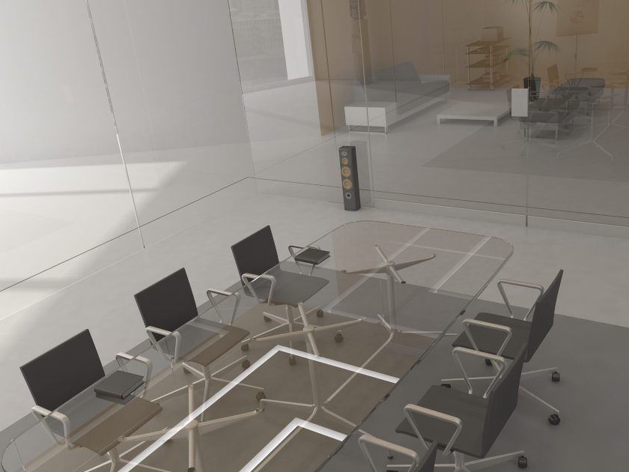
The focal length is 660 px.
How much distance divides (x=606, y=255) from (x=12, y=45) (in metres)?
5.28

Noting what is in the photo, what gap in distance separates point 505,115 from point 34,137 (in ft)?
13.8

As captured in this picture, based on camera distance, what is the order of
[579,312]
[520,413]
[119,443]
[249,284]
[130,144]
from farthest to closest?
1. [130,144]
2. [579,312]
3. [249,284]
4. [520,413]
5. [119,443]

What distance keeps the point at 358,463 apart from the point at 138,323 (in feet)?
8.36

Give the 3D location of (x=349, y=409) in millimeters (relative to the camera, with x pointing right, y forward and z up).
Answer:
(152, 2882, -758)

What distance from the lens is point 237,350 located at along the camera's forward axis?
11.3ft

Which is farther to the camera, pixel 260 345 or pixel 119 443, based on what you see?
pixel 260 345

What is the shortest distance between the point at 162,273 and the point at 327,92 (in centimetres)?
261

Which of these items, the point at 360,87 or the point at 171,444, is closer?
the point at 171,444

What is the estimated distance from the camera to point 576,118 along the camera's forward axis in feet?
19.0

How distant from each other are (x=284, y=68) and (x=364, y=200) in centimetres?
170

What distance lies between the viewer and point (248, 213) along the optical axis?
768 centimetres

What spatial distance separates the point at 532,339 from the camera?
351cm

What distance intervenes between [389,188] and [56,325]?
359 cm

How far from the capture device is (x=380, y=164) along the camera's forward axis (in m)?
7.13

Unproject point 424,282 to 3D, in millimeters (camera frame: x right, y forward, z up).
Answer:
(653, 3934, -279)

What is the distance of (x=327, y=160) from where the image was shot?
24.7 ft

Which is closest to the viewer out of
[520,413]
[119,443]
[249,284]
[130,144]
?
[119,443]

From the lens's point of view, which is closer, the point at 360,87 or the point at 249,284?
the point at 249,284

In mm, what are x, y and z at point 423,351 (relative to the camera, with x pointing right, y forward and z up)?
(537, 3248, -566)

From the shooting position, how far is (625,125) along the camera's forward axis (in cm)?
556

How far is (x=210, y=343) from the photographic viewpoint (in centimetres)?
355

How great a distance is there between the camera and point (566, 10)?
18.1 feet
